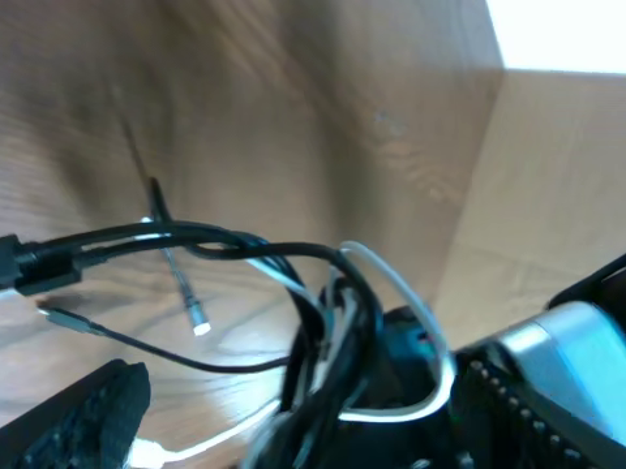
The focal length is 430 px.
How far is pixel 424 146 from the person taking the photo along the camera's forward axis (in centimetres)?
65.8

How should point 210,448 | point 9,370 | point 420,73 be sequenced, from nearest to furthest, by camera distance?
point 9,370 → point 210,448 → point 420,73

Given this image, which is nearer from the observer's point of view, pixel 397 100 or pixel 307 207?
pixel 307 207

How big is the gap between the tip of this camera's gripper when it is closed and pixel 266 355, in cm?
36.4

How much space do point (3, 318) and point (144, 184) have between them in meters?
0.108

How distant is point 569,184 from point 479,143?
0.193 metres

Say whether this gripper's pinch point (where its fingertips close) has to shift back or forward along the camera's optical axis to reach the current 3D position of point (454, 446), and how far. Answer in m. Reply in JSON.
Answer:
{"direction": "forward", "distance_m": 0.031}

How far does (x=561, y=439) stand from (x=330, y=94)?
1.277 ft

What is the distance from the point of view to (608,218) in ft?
2.689

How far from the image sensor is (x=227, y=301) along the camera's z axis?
369 millimetres

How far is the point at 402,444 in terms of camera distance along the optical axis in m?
0.124

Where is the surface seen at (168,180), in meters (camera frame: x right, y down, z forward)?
(-0.098, -0.037, 0.284)

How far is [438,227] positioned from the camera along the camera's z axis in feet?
2.764

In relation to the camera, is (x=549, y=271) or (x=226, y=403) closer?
(x=226, y=403)

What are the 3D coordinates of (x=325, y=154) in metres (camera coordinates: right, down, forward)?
(0.012, -0.082, 0.437)

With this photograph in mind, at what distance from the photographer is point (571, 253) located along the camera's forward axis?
846 mm

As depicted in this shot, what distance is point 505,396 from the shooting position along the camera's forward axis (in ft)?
0.262

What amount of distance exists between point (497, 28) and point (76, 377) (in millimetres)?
875

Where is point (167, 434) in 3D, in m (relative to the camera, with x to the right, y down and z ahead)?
(-0.122, 0.168, 0.350)

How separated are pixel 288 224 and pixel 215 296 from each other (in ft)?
0.341

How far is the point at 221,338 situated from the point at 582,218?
2.551ft

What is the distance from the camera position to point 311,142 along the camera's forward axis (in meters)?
0.409

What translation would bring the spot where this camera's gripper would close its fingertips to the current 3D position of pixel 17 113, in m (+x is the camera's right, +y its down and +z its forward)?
(-0.140, -0.092, 0.105)

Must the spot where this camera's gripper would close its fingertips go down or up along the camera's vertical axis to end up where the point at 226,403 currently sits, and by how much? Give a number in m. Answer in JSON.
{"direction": "down", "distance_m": 0.130}

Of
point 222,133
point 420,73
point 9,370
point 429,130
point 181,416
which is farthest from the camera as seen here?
point 429,130

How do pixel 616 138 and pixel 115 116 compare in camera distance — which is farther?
pixel 616 138

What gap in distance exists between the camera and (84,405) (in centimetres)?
7.3
